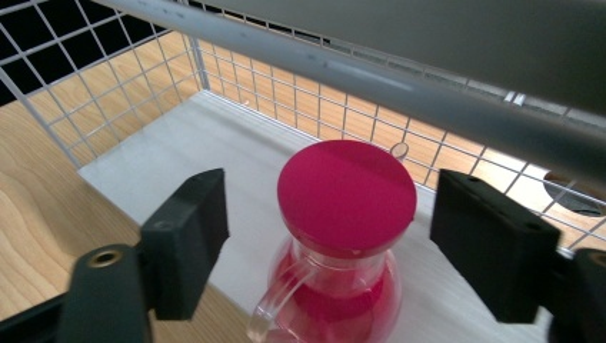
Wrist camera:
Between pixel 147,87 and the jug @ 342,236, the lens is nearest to the jug @ 342,236.
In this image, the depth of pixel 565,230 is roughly 22.9 cm.
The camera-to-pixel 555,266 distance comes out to 6.3 cm.
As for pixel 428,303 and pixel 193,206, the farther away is pixel 428,303.
